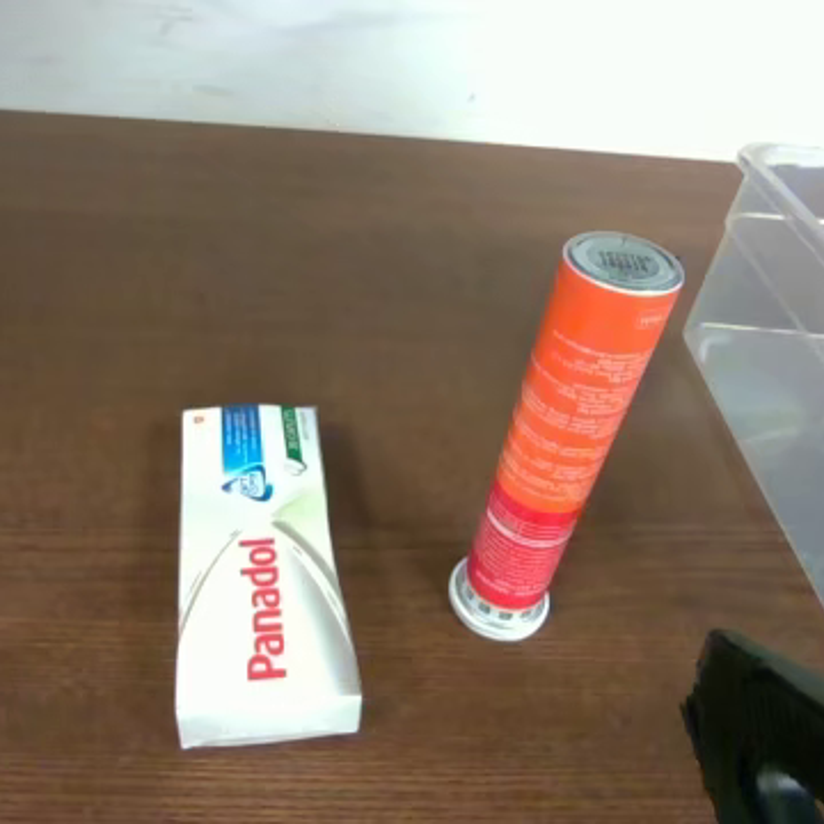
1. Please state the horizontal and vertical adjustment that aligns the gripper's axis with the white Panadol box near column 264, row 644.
Left 0.021 m, down 0.079 m.
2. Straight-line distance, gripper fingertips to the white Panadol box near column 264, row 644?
Roughly 0.122 m.
